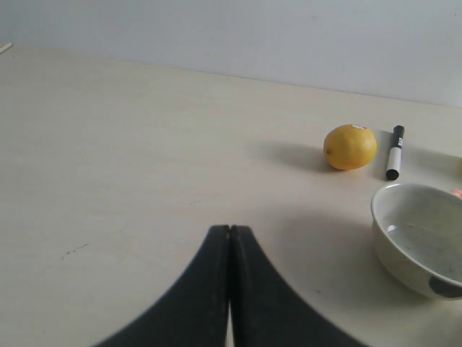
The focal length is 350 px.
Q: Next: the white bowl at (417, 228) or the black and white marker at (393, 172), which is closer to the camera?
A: The white bowl.
